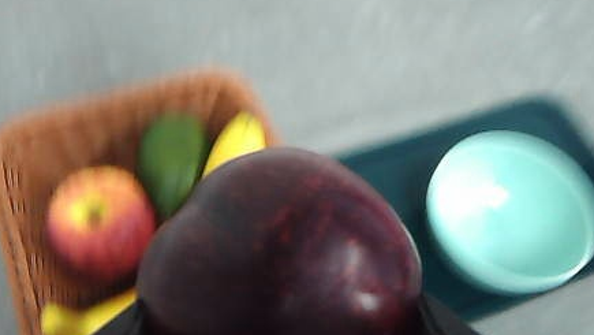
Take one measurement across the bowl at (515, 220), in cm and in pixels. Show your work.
Actual size ≈ 12.4 cm
Edges: (465, 139), (560, 283)
Size in pixels = √((560 − 465)² + (283 − 139)²) = 173 px
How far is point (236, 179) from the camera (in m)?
0.114
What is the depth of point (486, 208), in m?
0.509
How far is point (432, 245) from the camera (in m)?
0.497
